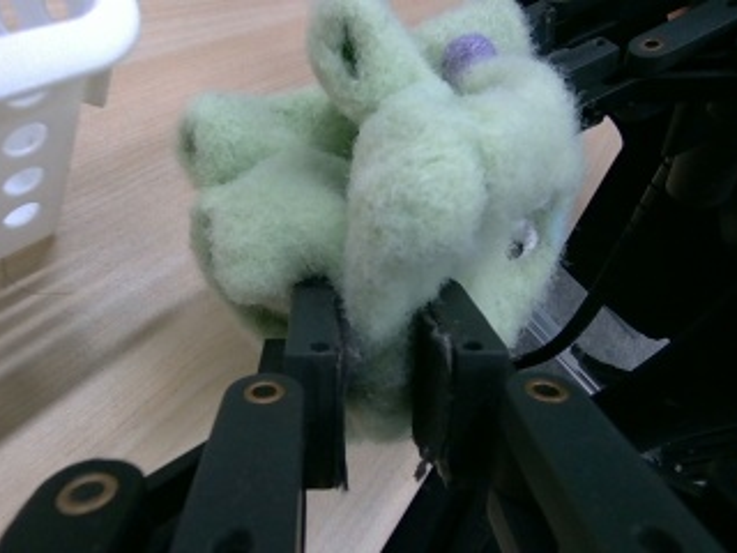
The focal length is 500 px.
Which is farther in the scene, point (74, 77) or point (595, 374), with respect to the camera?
point (595, 374)

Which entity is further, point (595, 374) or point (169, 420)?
point (595, 374)

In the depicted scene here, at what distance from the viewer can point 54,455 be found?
0.391 ft

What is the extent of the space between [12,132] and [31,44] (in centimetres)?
2.5

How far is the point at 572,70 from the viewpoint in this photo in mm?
127

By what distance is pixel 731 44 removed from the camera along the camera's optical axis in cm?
13.0

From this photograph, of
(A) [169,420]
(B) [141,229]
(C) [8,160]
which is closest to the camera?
(C) [8,160]

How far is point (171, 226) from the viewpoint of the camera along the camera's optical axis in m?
0.17

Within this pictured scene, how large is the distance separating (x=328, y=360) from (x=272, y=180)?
3.9 centimetres

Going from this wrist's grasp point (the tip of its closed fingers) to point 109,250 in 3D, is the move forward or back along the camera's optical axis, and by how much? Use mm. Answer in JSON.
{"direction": "forward", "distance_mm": 37}

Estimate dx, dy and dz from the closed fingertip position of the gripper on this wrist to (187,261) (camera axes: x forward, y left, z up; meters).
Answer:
(0.050, 0.062, 0.013)

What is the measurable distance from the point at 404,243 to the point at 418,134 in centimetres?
1.6

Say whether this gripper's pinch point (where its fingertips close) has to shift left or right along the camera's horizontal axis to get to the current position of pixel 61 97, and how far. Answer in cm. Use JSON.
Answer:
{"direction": "left", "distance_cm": 6.2}

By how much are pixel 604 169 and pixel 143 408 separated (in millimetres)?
356

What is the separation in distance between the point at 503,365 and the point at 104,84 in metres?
0.10

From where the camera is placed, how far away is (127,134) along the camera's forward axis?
0.17m

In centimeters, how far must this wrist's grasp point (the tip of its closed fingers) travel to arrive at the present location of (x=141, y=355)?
7.5

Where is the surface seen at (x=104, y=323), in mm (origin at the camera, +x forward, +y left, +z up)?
(140, 77, -14)

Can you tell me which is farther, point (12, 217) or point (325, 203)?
point (12, 217)

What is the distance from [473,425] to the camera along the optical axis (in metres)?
0.07

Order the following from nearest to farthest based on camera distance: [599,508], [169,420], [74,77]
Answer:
[599,508], [74,77], [169,420]

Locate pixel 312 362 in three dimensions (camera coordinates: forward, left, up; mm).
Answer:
(69, 8, -12)

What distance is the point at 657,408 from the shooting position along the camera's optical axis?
39.7 cm

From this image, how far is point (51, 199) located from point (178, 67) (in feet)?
0.34

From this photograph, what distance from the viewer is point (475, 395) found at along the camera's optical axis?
68mm

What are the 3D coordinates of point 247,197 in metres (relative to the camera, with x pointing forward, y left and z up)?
(0.089, 0.022, 0.014)

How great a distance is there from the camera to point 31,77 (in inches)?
2.83
